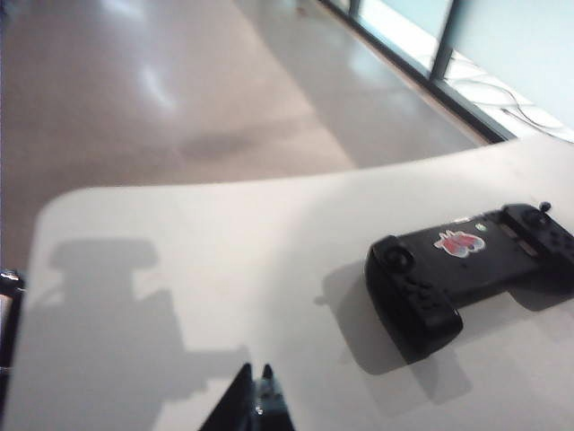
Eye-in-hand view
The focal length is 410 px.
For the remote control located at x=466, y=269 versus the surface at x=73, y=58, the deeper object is the surface at x=73, y=58.
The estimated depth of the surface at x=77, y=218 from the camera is 420 mm.
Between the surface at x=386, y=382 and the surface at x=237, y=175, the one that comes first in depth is the surface at x=386, y=382.
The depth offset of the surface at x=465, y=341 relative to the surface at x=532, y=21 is -1273 mm.
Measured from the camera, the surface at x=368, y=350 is 342 mm away.
